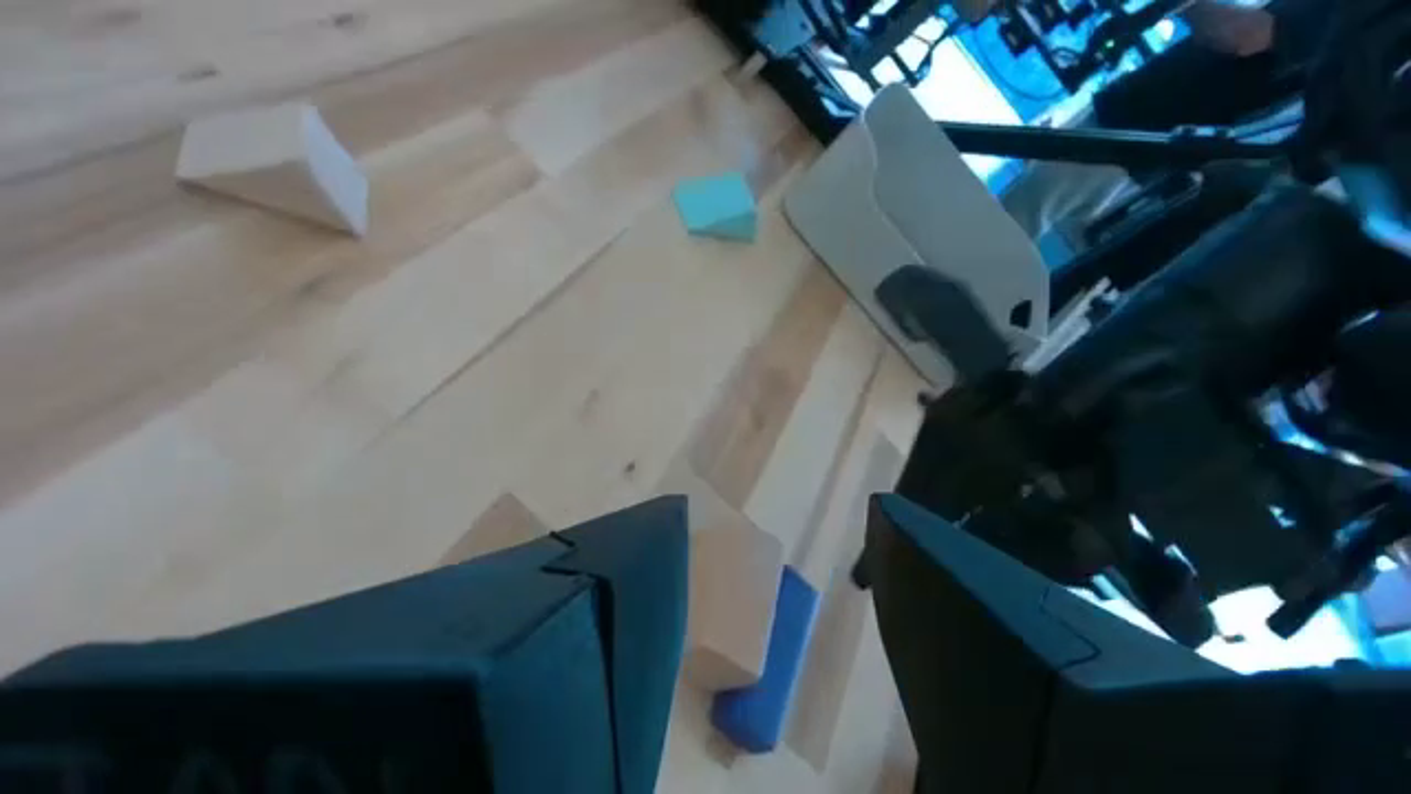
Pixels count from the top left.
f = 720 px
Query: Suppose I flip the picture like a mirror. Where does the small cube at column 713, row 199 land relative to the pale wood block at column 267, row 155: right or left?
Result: left
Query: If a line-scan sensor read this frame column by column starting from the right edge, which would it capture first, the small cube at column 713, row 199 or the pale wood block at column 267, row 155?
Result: the small cube
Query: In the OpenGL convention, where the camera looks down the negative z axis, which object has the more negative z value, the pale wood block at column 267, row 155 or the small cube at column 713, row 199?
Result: the small cube
